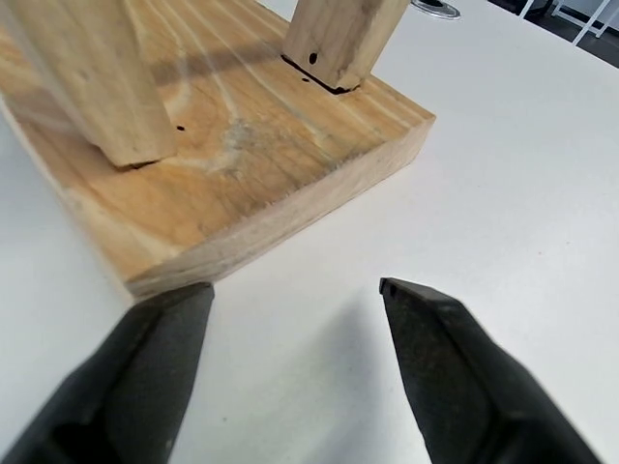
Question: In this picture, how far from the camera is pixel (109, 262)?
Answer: Maybe 8.1 centimeters.

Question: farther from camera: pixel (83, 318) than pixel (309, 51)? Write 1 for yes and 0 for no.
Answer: 0

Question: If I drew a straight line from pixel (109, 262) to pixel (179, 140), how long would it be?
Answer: It comes to 5.6 centimeters.

